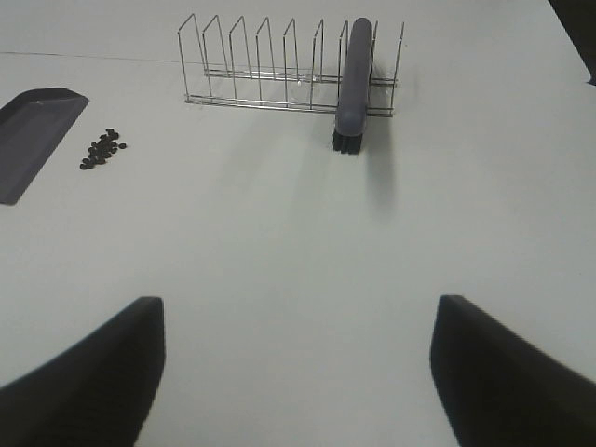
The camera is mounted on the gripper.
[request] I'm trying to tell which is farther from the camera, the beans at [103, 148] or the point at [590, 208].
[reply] beans at [103, 148]
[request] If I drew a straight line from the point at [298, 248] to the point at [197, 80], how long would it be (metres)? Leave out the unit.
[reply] 0.373
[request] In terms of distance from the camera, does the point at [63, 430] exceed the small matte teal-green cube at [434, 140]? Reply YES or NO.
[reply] not in view
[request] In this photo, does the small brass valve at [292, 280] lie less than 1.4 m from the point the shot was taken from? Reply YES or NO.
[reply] not in this picture
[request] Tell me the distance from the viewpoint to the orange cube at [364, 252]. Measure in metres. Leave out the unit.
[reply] not found
